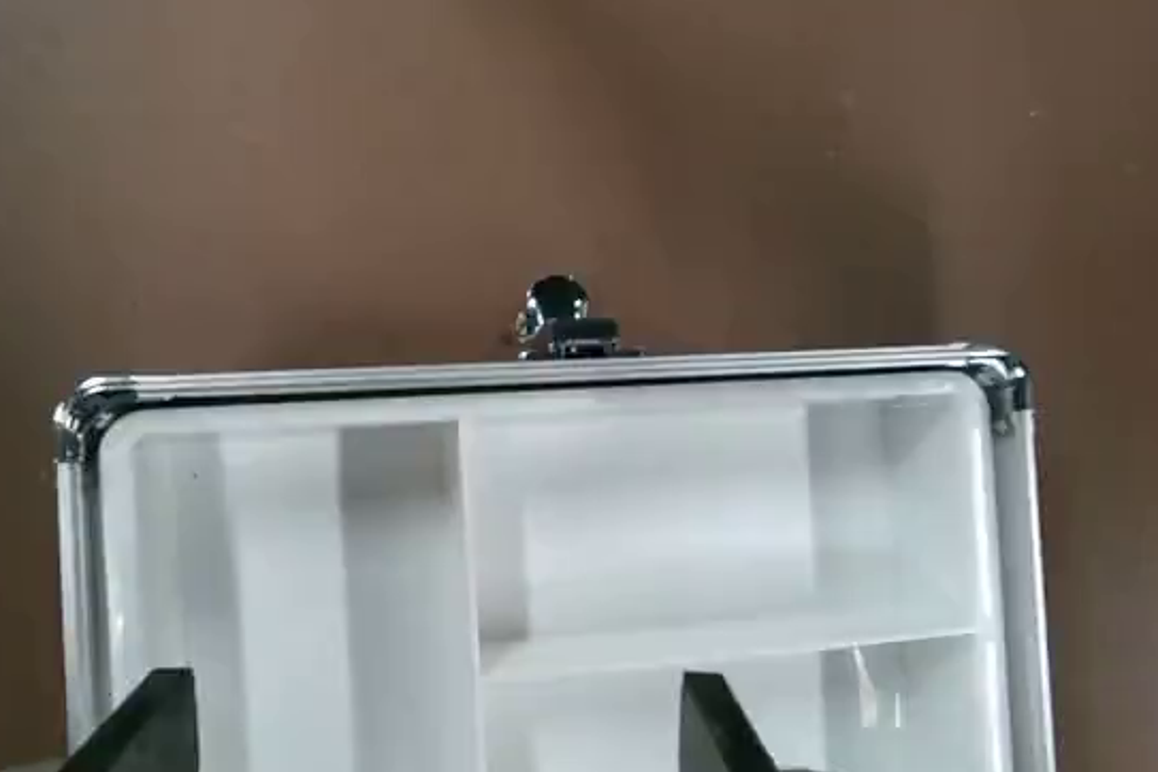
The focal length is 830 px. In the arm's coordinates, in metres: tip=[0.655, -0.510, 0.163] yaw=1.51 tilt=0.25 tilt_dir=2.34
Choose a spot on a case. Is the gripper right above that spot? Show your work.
Case: pixel (438, 585)
Spot straight below the gripper: (415, 607)
Gap right in the image ≈ 0.007 m
Gap up in the image ≈ 0.006 m
Image right, in the arm's axes = (cos(yaw), sin(yaw)) = (cos(1.51), sin(1.51)) = (0.061, 0.998)
Image up, in the arm's axes = (-sin(yaw), cos(yaw)) = (-0.998, 0.061)
Move = gap right × image right + gap up × image up = 0.007 × (0.061, 0.998) + 0.006 × (-0.998, 0.061) = (-0.006, 0.007) m
Target = tip + move = (0.655, -0.510) + (-0.006, 0.007) = (0.649, -0.503) m
Length of the move = √((-0.006)² + 0.007²) = 0.009 m
Lined up (within 0.02 m)? 0.009 < 0.02, so yes
